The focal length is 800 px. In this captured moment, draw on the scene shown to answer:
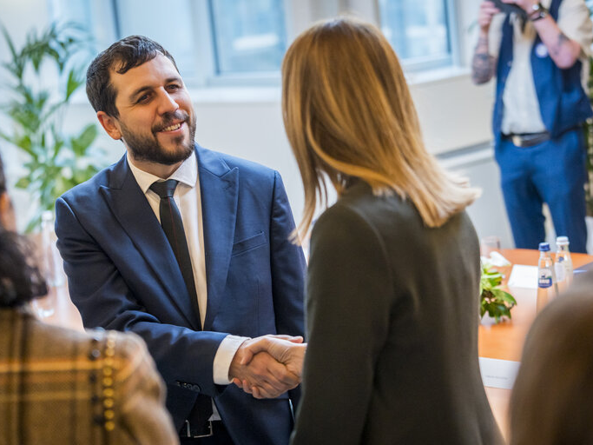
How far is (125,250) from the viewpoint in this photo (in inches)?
74.8

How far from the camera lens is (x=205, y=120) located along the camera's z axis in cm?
589

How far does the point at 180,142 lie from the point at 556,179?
2608 mm

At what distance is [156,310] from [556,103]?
2706 millimetres

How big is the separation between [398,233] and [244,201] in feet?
2.67

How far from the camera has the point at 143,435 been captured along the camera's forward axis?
104 centimetres

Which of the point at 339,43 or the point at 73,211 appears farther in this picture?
the point at 73,211

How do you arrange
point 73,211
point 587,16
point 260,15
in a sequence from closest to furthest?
point 73,211 < point 587,16 < point 260,15

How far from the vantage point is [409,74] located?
1456 mm

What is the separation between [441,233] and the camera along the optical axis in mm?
1311

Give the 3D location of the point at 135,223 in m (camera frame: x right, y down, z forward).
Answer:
(-0.39, 0.00, 1.94)

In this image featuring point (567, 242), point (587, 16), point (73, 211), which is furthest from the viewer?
point (587, 16)

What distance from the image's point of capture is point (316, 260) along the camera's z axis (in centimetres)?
124

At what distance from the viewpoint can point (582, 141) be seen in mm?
4041

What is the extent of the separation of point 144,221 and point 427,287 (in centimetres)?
89

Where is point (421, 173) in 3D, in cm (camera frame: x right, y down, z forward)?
(21, -8, 133)

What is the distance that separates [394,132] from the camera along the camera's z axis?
4.31 ft

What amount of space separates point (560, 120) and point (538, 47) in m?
0.38

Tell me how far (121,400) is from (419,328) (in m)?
0.49

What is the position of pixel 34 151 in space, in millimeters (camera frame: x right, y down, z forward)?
(-1834, -495, 5606)

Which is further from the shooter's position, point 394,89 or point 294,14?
point 294,14

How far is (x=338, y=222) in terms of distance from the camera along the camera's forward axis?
48.5 inches

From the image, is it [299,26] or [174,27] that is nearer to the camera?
[299,26]
